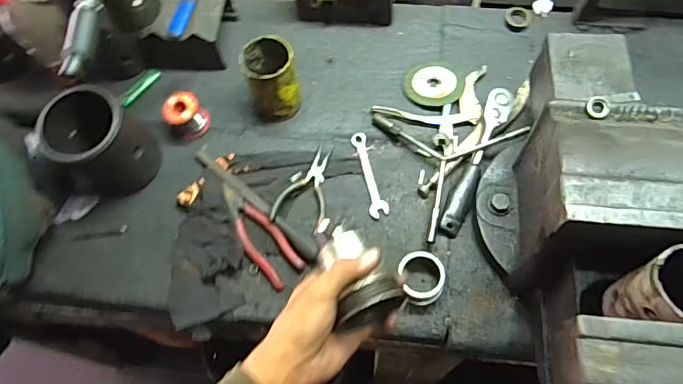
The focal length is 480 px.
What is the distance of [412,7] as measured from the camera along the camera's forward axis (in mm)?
847

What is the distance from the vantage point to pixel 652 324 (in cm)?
34.6

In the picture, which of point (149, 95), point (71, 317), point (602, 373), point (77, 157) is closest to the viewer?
point (602, 373)

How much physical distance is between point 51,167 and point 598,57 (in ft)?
2.596

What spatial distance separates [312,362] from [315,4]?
1.972ft

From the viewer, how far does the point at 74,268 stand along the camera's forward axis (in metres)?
0.706

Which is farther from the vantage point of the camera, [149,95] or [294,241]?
[149,95]

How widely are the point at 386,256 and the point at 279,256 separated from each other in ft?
0.497

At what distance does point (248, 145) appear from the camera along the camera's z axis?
755 millimetres

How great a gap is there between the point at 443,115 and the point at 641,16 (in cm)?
42.8

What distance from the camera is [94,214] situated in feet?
2.425

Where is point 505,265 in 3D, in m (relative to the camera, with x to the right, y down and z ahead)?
(0.214, 0.095, 0.619)

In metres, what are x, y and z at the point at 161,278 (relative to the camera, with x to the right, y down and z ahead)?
(-0.252, 0.121, 0.680)

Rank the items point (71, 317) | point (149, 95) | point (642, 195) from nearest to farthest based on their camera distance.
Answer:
point (642, 195)
point (71, 317)
point (149, 95)

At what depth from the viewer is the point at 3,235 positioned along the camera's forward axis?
0.623m

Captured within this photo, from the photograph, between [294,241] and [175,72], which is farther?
[175,72]

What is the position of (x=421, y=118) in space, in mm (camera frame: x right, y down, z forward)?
(127, -116, 750)

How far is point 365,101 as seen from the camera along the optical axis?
0.778 meters

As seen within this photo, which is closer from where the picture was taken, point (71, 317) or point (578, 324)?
point (578, 324)

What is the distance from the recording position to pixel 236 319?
2.155 feet

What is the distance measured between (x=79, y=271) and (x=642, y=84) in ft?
3.071

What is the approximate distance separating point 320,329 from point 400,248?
0.275 meters

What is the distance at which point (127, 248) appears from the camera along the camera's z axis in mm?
703
